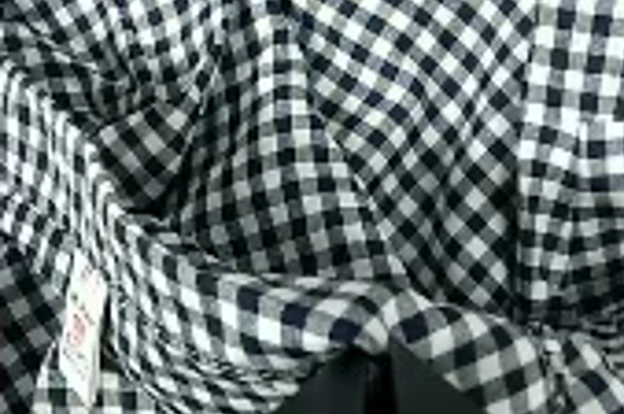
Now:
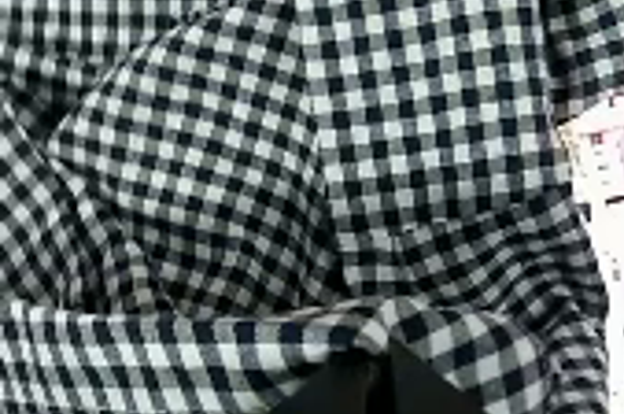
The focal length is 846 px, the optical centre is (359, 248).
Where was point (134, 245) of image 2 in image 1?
[298, 50]
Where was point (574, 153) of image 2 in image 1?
out of view
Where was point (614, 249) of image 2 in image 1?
out of view
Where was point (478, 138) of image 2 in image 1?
out of view
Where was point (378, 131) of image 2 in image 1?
[613, 3]
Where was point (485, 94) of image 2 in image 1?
out of view
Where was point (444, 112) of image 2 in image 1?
out of view
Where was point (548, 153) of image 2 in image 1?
out of view
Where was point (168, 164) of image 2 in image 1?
out of view
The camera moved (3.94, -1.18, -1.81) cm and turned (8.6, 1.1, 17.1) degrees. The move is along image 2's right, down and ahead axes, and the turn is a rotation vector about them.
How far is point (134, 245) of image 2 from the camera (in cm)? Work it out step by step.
Same point in image 1: (298, 50)
Lens distortion: small
With the camera's turn undone = (298, 50) rotated by (-8.6, -1.1, -17.1) degrees = (247, 207)
Parallax in x = 247 − 134 = 113 px
Pixels from centre = 247 − 359 = -112 px
Depth = (focal length × move right − pixels from centre × move ahead) / parallax = (846 × 3.94 − (-112) × (-1.81)) / 113 = (3333.24 − 202.72) / 113 = 3130.52 / 113 = 27.7 cm
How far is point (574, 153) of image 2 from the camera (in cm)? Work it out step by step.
Same point in image 1: out of view, so can't triangulate
Estimated depth ≈ 25.9 cm
